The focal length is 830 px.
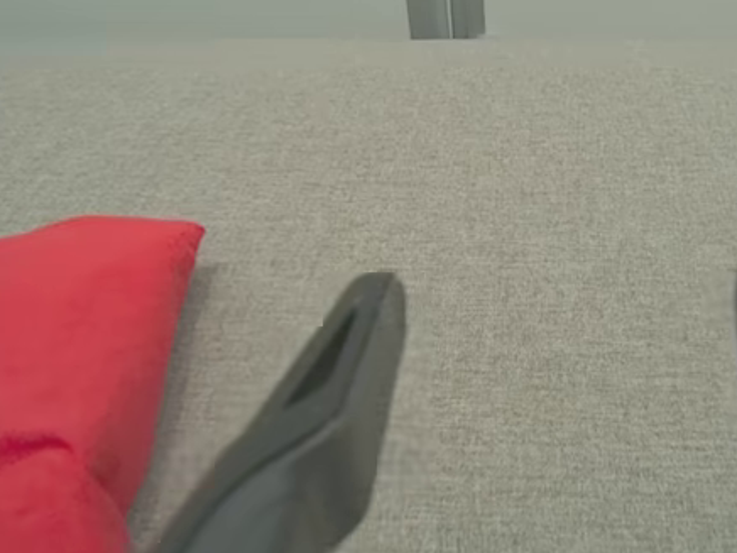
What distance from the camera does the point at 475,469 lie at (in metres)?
0.224

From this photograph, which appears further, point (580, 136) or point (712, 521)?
point (580, 136)

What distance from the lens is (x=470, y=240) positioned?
297 mm

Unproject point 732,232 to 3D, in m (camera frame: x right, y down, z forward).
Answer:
(0.130, -0.015, 0.285)

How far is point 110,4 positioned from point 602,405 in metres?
0.741

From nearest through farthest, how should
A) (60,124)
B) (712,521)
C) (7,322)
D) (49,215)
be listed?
1. (712,521)
2. (7,322)
3. (49,215)
4. (60,124)

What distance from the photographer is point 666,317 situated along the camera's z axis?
0.256 m

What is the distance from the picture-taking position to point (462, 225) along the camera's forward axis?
0.304 metres

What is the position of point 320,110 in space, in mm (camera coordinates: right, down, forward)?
(-22, -76, 394)

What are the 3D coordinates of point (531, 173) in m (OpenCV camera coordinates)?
(0.064, -0.041, 0.328)

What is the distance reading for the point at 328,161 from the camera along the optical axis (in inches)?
13.88

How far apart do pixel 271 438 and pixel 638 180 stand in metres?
0.262

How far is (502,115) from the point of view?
1.218 ft

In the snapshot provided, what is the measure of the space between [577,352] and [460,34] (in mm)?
609

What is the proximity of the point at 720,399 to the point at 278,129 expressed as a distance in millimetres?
231

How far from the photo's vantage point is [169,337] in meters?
0.254

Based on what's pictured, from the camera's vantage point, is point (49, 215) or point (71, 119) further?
point (71, 119)

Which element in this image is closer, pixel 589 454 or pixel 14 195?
pixel 589 454

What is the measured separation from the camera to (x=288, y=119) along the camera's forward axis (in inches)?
15.23

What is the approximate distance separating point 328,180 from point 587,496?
0.174 meters

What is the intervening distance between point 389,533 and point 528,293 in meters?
0.093

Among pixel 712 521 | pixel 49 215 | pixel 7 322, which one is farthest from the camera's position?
pixel 49 215

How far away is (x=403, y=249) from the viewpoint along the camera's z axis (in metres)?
0.298
